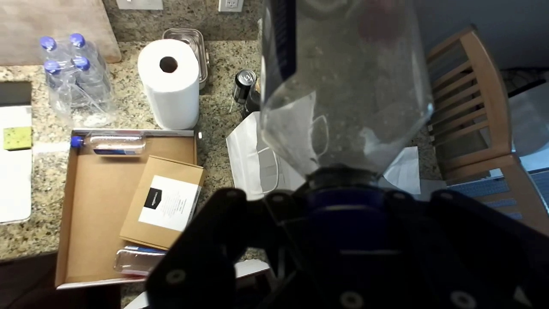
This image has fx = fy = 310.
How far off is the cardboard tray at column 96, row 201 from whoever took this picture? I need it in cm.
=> Around 85 cm.
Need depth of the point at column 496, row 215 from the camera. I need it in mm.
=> It's roughly 112 mm from the lens.
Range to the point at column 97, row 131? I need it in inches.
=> The camera is 34 in from the point at column 97, row 131.
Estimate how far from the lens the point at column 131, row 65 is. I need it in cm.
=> It's about 98 cm away.
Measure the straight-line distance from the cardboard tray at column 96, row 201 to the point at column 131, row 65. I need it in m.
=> roughly 0.43 m
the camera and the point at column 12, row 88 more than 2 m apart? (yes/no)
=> No.
